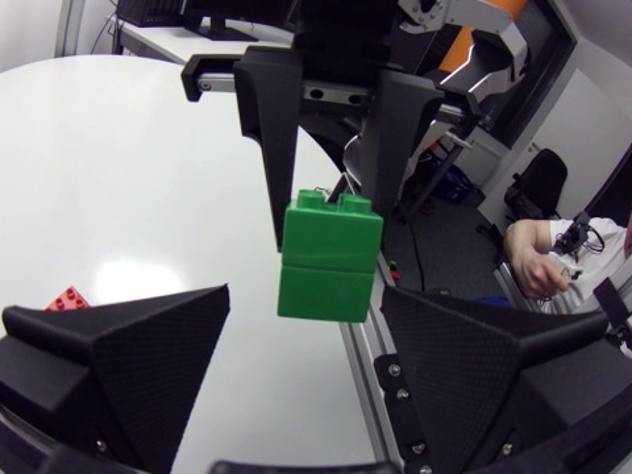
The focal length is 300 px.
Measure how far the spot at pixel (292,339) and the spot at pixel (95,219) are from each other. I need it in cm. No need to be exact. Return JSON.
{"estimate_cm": 27}
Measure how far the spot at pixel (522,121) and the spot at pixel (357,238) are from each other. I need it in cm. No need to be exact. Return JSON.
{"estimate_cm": 352}
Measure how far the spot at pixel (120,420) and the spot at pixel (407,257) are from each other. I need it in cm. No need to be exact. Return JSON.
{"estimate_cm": 177}
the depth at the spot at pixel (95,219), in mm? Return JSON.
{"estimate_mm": 286}
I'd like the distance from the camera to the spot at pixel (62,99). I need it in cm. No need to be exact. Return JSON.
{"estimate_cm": 38}
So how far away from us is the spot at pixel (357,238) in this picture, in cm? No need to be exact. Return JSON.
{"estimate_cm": 9}
